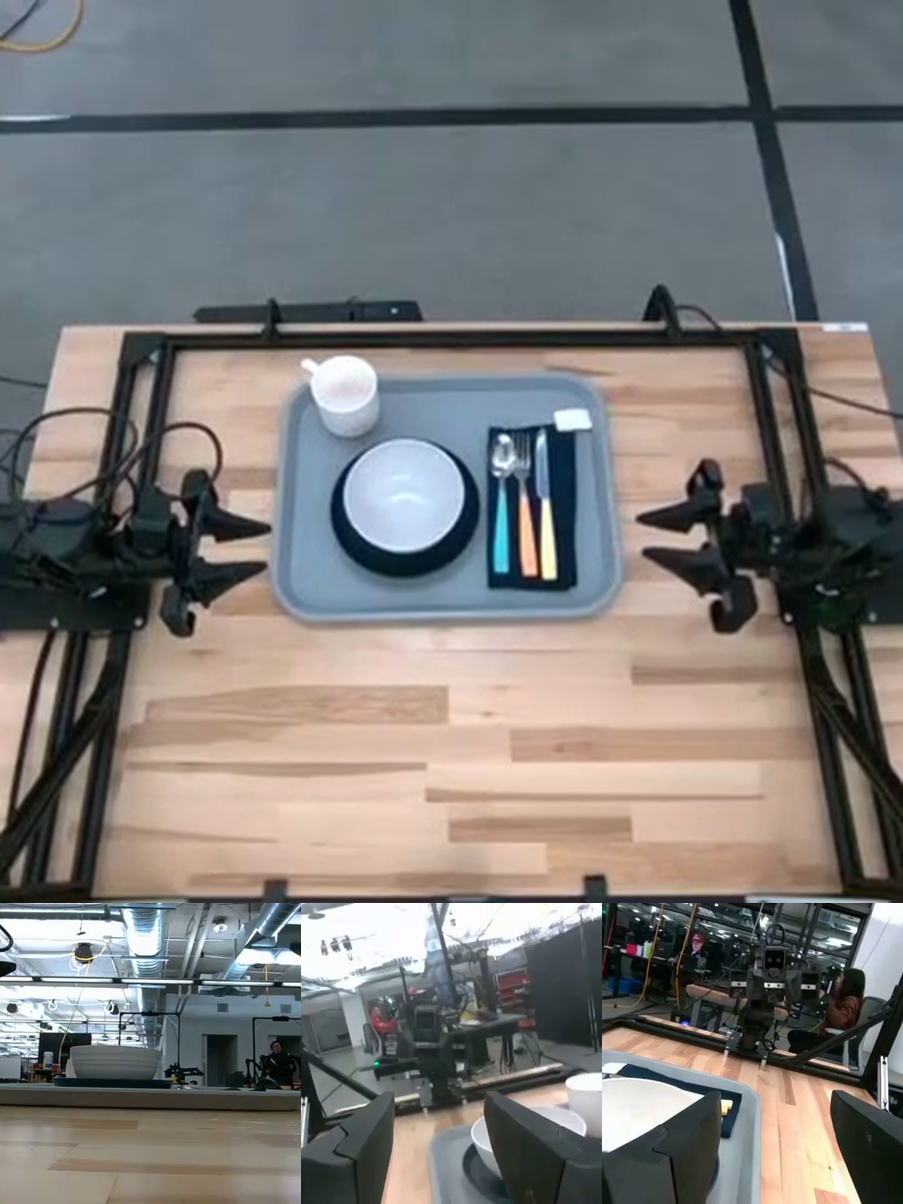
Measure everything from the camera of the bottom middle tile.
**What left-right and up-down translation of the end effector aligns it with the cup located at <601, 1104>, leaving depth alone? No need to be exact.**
Right by 28cm, down by 17cm

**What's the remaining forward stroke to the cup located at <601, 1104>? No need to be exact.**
27cm

